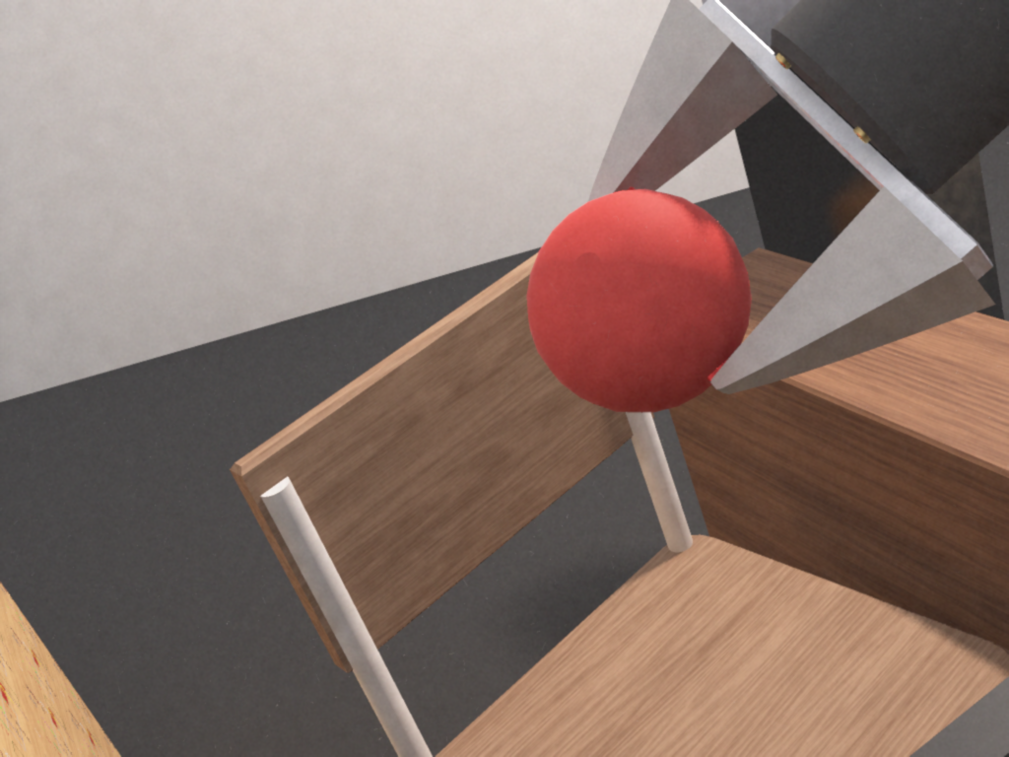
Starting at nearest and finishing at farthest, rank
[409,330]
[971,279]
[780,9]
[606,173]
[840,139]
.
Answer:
[971,279] → [840,139] → [606,173] → [780,9] → [409,330]

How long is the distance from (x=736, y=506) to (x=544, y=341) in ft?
4.020

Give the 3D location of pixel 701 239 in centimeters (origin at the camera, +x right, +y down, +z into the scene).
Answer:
(5.2, -3.7, 32.0)

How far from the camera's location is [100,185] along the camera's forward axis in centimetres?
338.7

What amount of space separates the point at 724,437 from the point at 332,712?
92.6cm

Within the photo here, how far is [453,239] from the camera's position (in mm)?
3399

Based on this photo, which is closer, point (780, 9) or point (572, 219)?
point (572, 219)

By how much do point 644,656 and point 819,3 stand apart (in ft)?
3.195

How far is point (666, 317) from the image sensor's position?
12.32 inches

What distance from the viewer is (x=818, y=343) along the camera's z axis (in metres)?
0.307

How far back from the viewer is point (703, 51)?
34.0 cm

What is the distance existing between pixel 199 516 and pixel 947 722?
6.602 ft

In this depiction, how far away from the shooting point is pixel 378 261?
345.0cm

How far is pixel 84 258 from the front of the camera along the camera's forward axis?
11.506 ft

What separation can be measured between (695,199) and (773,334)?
3.052m

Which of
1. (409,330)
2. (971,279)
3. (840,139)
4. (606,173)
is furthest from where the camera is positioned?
(409,330)

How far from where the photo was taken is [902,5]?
29.2cm

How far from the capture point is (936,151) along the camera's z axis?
0.303m

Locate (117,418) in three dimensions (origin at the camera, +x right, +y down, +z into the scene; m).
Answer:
(-1.082, 0.112, 3.361)

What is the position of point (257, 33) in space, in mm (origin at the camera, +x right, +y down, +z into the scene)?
(-645, -903, 3139)

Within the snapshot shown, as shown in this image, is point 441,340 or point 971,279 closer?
point 971,279

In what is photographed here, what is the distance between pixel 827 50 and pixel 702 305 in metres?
0.070

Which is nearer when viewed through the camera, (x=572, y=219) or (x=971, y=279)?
(x=971, y=279)
